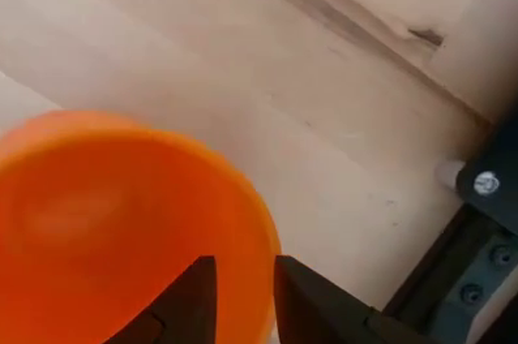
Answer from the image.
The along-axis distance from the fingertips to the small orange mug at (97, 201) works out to 6.2 cm.
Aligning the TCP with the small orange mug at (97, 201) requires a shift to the left.
